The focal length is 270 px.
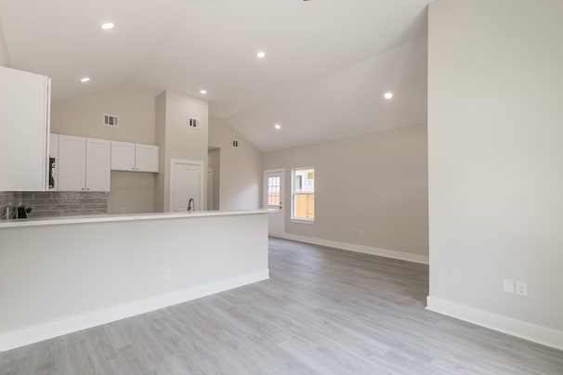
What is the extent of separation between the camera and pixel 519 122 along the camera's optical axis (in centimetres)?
252

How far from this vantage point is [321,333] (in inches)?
95.2

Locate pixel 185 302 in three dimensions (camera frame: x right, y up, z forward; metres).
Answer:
(-1.13, -1.34, 3.08)

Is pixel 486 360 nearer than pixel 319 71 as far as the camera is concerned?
Yes

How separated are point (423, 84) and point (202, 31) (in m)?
3.40

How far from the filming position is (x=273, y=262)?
16.4 ft

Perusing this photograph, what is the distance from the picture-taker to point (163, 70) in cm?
440

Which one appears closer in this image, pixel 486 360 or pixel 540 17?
pixel 486 360

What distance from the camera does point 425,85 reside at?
4341 mm

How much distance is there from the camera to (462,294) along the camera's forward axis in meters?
2.80

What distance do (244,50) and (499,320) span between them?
14.0 feet

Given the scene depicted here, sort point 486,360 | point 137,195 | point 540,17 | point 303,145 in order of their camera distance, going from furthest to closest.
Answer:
point 303,145 → point 137,195 → point 540,17 → point 486,360

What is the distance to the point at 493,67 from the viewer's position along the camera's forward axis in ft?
8.75

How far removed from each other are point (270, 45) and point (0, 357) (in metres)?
4.14

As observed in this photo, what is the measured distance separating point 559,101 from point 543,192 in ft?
2.56

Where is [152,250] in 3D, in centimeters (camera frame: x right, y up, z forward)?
(-143, -70, 292)

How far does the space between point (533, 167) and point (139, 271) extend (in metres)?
3.92

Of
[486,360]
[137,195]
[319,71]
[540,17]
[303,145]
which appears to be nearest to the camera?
[486,360]

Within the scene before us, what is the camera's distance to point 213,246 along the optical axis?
3.43m

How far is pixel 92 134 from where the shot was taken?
4916 mm

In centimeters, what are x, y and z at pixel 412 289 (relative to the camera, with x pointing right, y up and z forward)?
(176, -137, 363)

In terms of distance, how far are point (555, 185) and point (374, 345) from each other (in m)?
2.06

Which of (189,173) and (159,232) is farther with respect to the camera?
(189,173)
